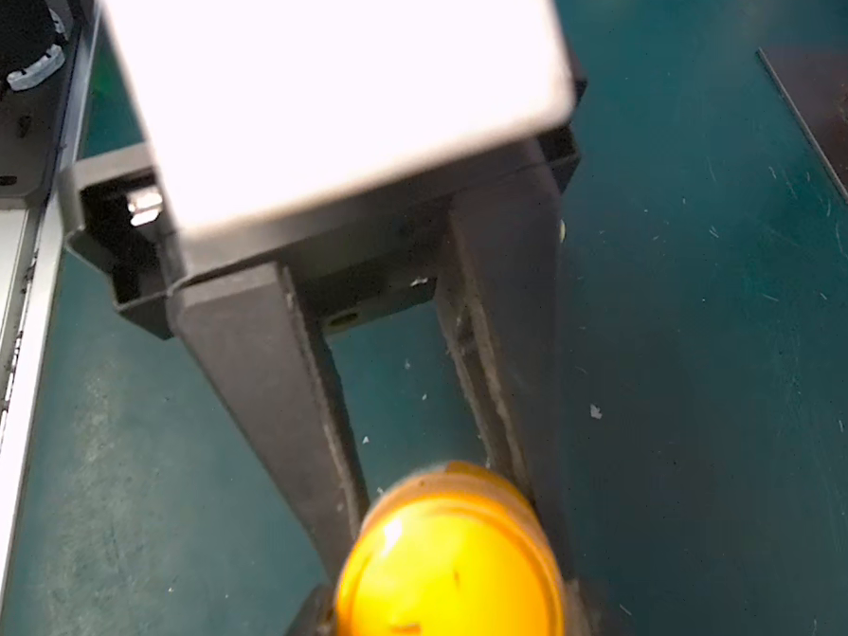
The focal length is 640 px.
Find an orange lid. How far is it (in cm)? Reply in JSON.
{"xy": [448, 619], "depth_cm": 8.7}
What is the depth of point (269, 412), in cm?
12.0
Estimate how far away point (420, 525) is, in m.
0.090
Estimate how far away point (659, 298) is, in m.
0.371
